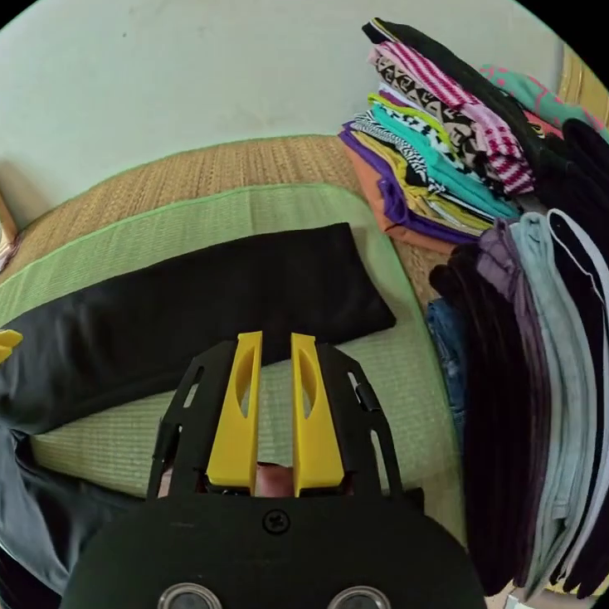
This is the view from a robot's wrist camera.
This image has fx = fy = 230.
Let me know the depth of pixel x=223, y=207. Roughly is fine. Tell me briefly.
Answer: The camera is separated from pixel x=223, y=207 by 40 centimetres.
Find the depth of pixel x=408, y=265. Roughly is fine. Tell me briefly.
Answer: The depth of pixel x=408, y=265 is 34 centimetres.
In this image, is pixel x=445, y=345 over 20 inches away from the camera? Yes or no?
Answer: no
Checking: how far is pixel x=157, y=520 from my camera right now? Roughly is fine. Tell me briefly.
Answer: Relative to the camera, pixel x=157, y=520 sits at a depth of 3 centimetres.
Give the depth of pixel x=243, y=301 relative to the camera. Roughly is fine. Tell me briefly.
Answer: The distance from the camera to pixel x=243, y=301 is 28 centimetres.
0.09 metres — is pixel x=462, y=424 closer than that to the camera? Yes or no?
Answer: no
